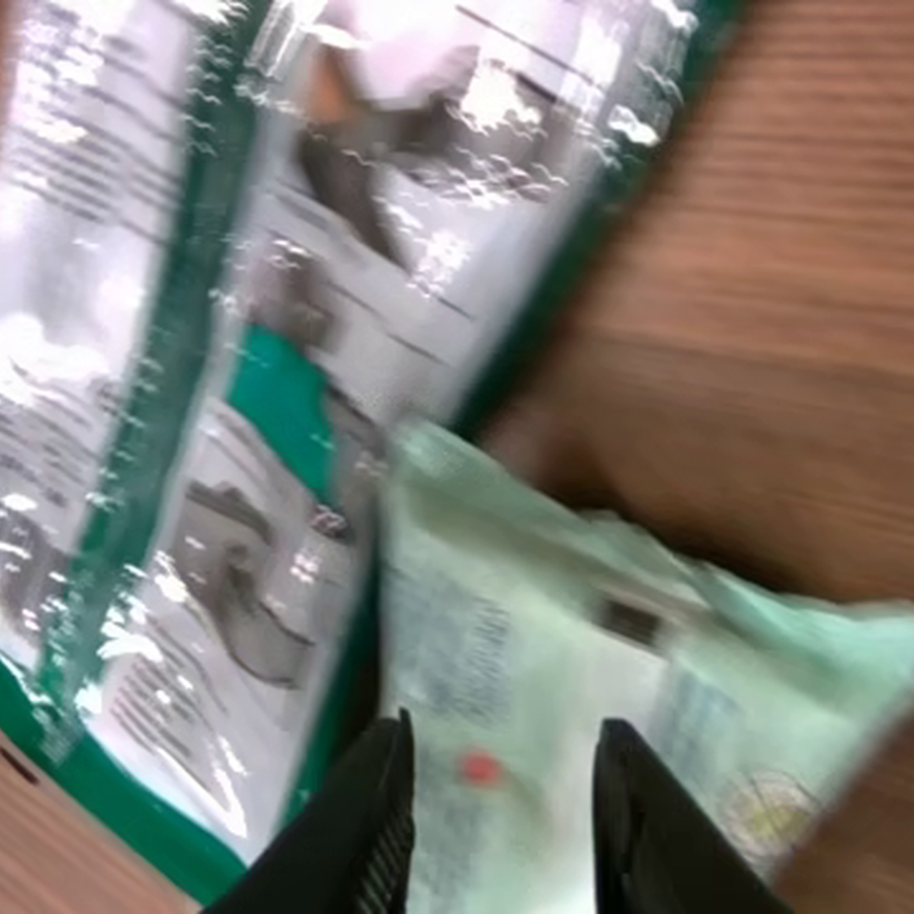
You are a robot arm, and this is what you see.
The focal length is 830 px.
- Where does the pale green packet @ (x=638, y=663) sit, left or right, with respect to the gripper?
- My answer: right.
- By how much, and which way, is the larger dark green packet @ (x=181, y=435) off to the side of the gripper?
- About 2.7 in left.
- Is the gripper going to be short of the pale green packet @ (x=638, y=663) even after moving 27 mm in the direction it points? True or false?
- false
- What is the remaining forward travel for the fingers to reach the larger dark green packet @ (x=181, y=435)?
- Estimated 3.4 in.
